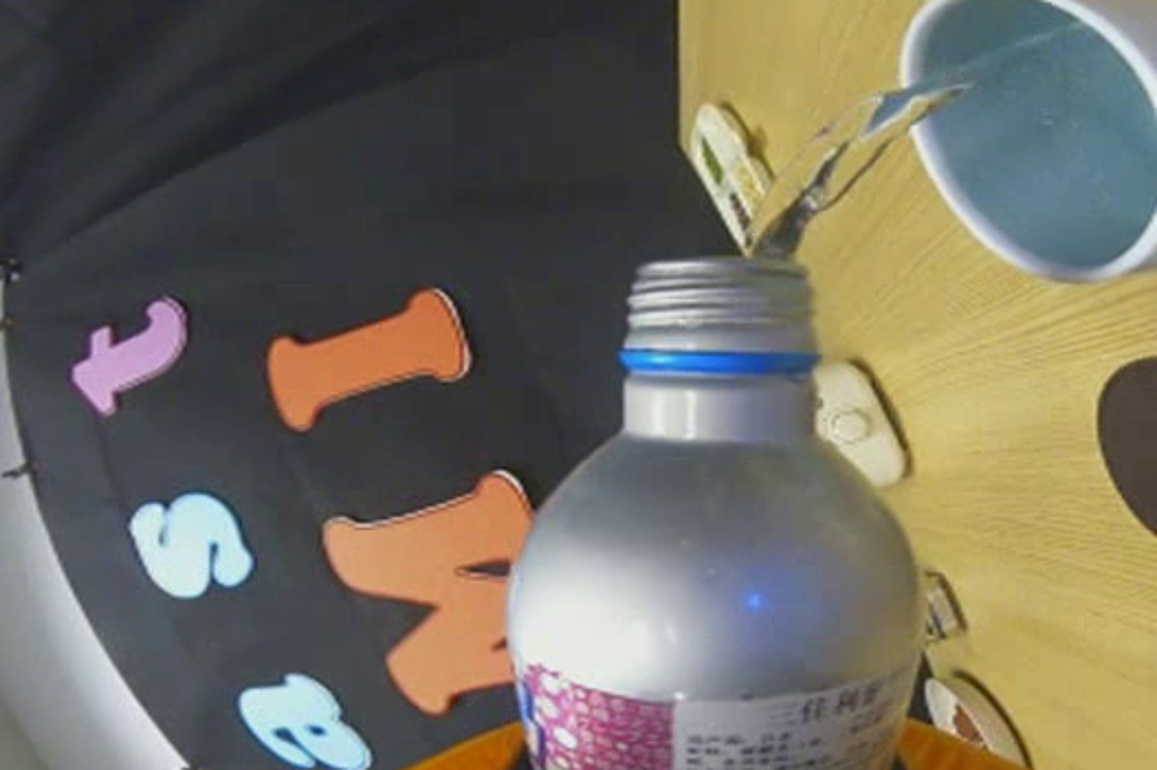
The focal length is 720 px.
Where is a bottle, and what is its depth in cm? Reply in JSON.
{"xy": [718, 570], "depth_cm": 8.5}
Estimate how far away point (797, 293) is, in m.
0.095
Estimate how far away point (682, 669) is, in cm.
8.3
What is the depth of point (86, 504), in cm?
79.7
